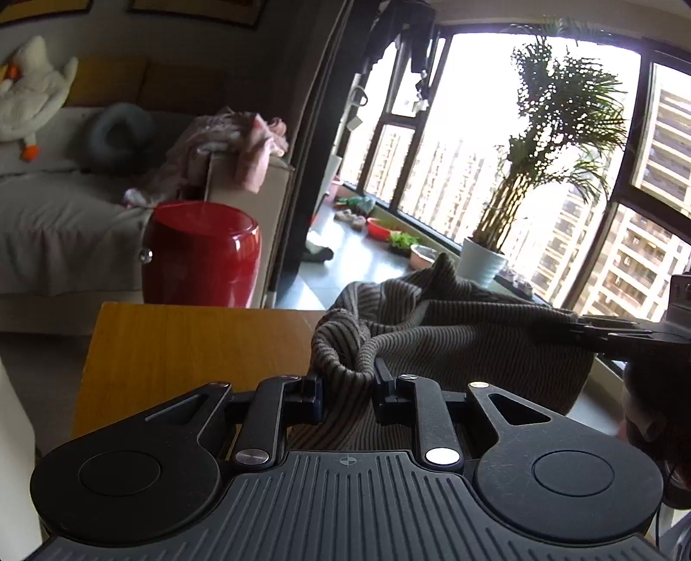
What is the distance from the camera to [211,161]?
76.8 cm

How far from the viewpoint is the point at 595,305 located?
1653mm

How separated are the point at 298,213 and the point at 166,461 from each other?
1538mm

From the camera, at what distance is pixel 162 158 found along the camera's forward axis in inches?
43.31

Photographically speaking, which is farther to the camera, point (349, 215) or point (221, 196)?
point (349, 215)

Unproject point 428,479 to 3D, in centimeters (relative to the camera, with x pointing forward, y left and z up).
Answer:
(5.4, -1.6, -3.8)

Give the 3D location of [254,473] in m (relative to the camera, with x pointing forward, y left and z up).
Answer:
(0.057, 0.019, -0.039)

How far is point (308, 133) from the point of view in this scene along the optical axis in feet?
3.502

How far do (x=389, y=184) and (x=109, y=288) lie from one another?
306.0cm

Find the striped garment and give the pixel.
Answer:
(454, 341)

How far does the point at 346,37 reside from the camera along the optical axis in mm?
1048

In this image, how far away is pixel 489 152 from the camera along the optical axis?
231.9cm

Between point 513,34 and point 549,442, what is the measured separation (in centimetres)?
308.7

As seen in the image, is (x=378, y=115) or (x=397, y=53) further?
(x=378, y=115)

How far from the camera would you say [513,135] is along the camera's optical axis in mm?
1876

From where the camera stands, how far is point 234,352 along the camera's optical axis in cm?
33.8

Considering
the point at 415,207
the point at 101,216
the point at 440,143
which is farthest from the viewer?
the point at 415,207

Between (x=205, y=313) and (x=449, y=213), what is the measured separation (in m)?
2.686
